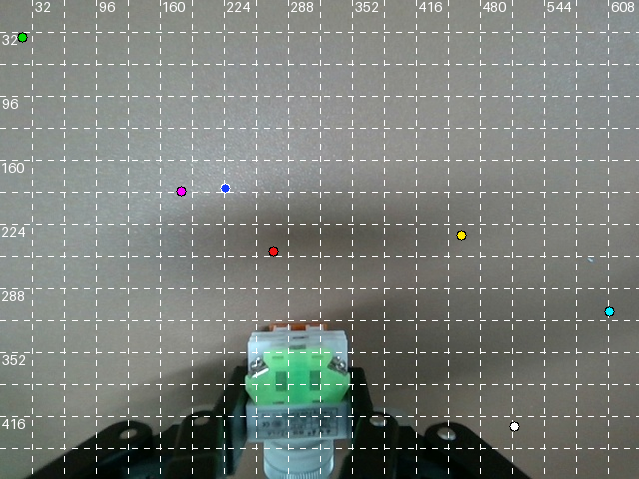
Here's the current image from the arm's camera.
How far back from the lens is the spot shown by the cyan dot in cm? 17.5 cm
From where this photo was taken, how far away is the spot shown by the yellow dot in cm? 16.4 cm
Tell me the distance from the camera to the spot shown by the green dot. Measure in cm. 14.0 cm
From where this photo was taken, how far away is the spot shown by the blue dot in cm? 15.3 cm
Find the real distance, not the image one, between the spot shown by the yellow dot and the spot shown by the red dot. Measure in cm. 8.0 cm
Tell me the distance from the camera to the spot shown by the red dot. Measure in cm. 15.7 cm
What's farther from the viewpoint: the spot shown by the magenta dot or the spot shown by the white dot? The spot shown by the white dot
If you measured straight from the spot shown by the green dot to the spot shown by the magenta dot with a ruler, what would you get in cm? 7.7 cm
